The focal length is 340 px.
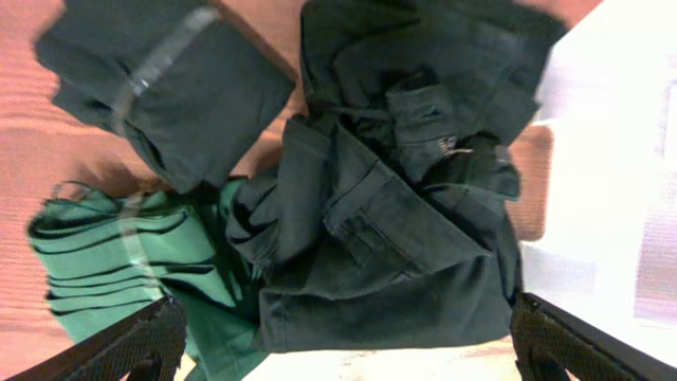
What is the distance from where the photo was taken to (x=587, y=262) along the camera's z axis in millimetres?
297

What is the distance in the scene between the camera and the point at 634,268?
296 millimetres

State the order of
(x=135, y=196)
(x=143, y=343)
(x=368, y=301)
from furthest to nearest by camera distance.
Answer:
(x=135, y=196)
(x=368, y=301)
(x=143, y=343)

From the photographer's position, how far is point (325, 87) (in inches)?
9.74

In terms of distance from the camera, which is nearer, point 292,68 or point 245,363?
point 245,363

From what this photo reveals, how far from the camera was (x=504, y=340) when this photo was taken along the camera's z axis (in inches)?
12.05

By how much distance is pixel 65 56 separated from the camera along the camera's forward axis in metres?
0.259

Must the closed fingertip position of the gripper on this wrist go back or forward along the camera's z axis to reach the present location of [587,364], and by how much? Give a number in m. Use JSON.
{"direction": "back", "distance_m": 0.029}

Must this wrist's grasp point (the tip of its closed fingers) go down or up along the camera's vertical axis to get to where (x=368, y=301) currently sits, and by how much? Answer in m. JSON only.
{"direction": "down", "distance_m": 0.046}

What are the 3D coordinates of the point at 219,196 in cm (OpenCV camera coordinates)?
(-10.4, 0.4, 29.3)

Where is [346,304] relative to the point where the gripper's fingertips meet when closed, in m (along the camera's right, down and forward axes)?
(0.005, 0.048, 0.153)

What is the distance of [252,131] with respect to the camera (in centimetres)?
28.4

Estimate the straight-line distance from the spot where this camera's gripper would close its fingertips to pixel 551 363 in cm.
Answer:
5.3

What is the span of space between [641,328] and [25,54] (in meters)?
0.607

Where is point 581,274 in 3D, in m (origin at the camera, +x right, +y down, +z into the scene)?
(0.210, 0.073, 0.298)

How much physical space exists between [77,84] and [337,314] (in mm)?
262

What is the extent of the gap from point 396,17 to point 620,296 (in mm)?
303

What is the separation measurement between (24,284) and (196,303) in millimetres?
208

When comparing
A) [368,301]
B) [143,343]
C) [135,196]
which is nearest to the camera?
[143,343]

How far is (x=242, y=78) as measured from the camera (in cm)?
27.6

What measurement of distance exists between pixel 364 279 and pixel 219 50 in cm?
21.0

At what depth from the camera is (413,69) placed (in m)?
0.249

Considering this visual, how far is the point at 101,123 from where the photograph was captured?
27.2cm

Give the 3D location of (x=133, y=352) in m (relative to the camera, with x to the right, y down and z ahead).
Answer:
(-0.045, 0.035, 0.073)

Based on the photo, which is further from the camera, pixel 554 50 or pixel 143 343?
pixel 554 50

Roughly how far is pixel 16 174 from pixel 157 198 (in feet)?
0.536
